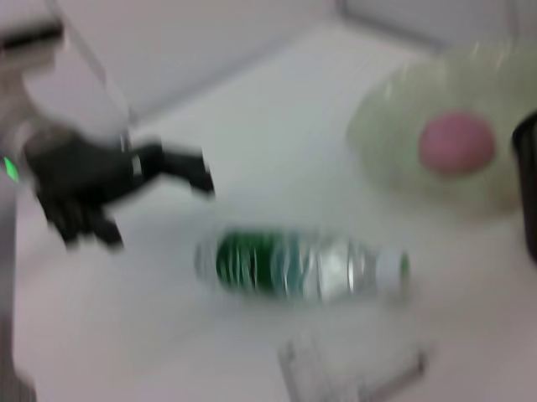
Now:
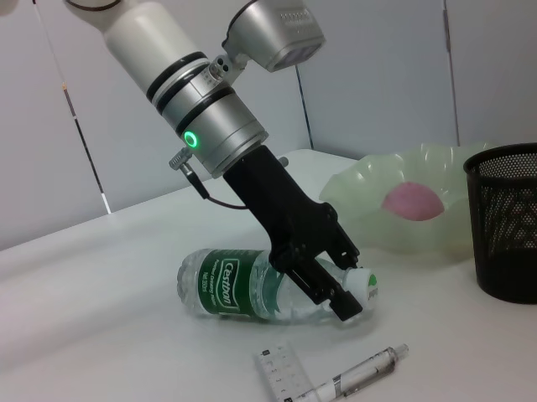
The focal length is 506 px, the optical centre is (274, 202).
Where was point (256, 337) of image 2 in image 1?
[284, 318]
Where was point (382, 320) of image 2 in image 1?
[414, 303]
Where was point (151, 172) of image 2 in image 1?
[169, 72]
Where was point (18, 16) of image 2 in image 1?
out of view
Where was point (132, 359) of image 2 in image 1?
[169, 340]
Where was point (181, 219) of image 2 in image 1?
[206, 134]
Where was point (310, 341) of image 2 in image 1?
[338, 329]
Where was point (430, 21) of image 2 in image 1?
out of view
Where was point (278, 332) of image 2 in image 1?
[306, 314]
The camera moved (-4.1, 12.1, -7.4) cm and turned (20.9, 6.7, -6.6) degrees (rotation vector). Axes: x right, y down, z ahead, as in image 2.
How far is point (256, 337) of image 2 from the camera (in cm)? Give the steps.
Same point in image 1: (284, 318)
Lens distortion: small
With the camera's turn undone = (284, 318) rotated by (-20.9, -6.7, 6.6) degrees = (193, 539)
Shift in y = 539 - 337 = 202 px
Pixels from centre = 539 - 202 = 337 px
Depth = (focal length * move down - pixels from centre * move ahead) / shift = (506 * 12.1 - 337 * (-7.4)) / 202 = (6122.6 - (-2493.8)) / 202 = 8616.4 / 202 = 42.7 cm
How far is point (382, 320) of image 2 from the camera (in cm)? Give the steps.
Same point in image 1: (414, 303)
Lens distortion: small
With the camera's turn undone = (414, 303) rotated by (-20.9, -6.7, 6.6) degrees = (343, 530)
Shift in y = 530 - 320 = 210 px
Pixels from centre = 530 - 202 = 328 px
Depth = (focal length * move down - pixels from centre * move ahead) / shift = (506 * 12.1 - 328 * (-7.4)) / 210 = (6122.6 - (-2427.2)) / 210 = 8549.8 / 210 = 40.7 cm
